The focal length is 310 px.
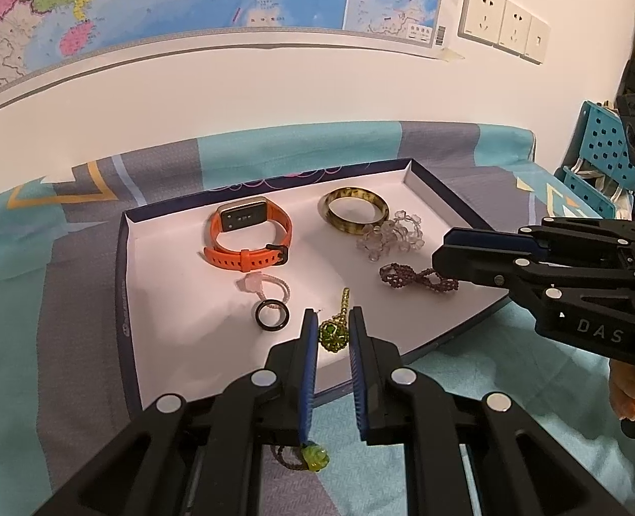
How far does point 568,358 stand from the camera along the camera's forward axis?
0.617ft

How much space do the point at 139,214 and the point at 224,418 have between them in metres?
0.220

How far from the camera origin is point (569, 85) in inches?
18.18

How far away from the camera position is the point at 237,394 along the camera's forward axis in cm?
7.5

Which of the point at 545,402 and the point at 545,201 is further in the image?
the point at 545,201

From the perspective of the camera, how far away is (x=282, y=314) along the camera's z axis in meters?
0.207

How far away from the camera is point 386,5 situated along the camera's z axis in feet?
0.853

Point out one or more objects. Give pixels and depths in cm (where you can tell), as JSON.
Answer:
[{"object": "black ring", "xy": [271, 314]}, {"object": "purple bracelet", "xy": [416, 277]}, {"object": "pink ring", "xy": [256, 282]}, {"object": "crystal bracelet", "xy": [392, 235]}, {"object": "amber bangle", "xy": [354, 210]}, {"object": "tray", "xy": [127, 276], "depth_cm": 19.5}]

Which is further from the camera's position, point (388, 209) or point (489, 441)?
point (388, 209)

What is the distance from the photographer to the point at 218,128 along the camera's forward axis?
0.298 metres

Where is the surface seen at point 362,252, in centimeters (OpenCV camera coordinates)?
(3.7, -0.4, 25.5)

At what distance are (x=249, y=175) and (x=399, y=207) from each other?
0.538 feet

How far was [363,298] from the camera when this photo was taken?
0.223m

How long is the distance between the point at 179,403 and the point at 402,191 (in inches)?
12.17

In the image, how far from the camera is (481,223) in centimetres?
25.9

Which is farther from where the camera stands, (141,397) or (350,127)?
(350,127)

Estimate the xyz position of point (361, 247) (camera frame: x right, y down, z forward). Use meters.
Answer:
(0.037, -0.008, 0.257)

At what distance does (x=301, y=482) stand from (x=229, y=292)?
0.135m
